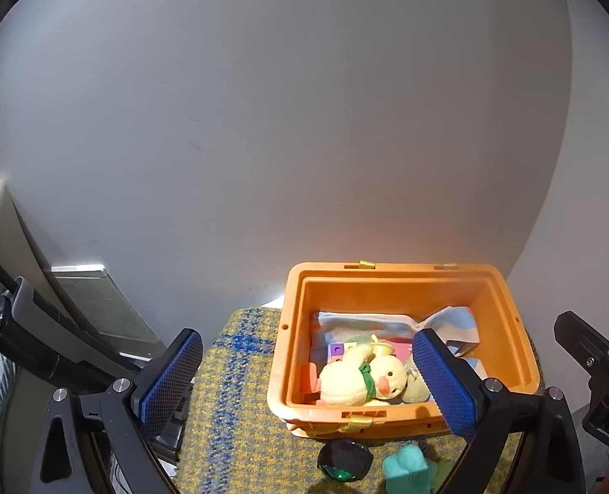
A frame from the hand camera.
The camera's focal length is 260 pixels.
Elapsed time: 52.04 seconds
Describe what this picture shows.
A two-fingered black gripper reaches toward an orange bin holding a plush toy and cloth, set on a yellow-and-blue woven fabric in front of a grey wall.
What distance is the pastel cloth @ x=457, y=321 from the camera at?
about 309 mm
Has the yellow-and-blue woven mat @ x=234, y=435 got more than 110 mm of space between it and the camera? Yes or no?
yes
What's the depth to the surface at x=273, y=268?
about 396 mm
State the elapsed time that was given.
The elapsed time is 52.04 seconds.
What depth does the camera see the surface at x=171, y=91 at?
about 221 mm
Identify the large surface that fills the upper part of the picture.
A plain grey wall
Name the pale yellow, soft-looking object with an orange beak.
A plush duck toy
